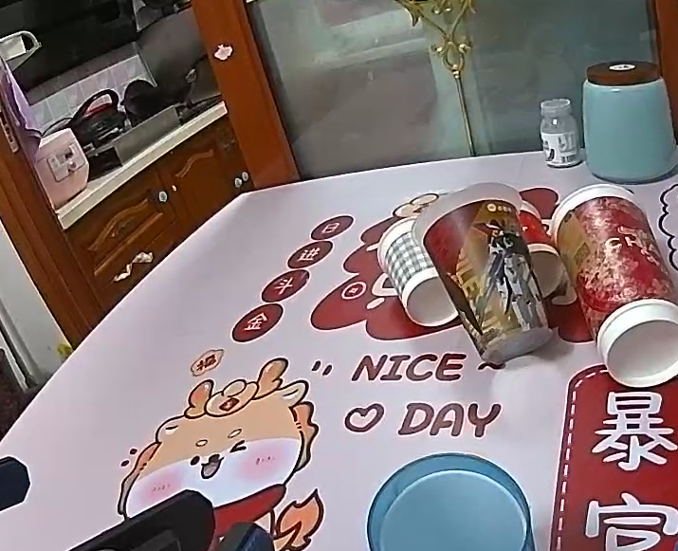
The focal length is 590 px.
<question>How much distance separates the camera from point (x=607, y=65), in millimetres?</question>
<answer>626</answer>
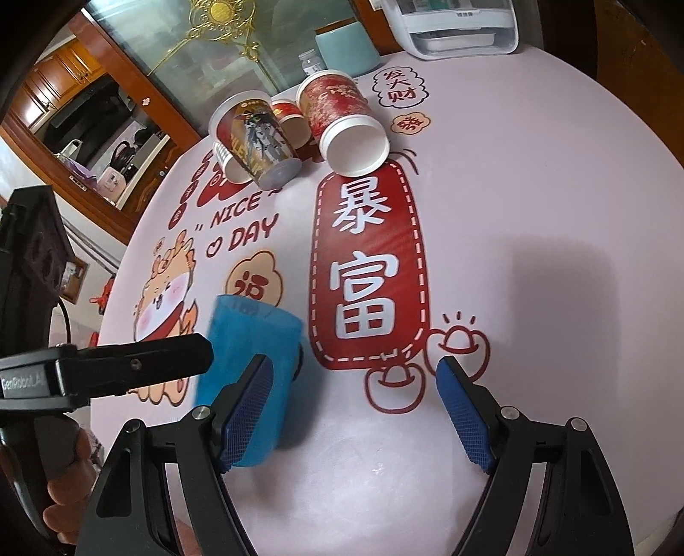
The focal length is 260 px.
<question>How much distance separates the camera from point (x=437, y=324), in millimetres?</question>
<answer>166</answer>
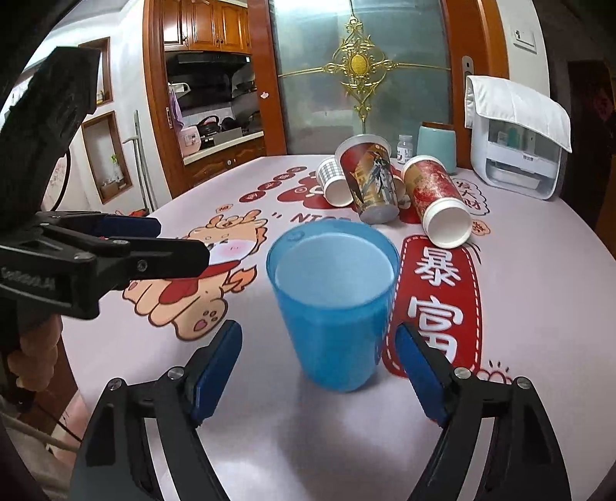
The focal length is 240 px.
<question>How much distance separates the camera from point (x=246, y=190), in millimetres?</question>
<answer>528</answer>
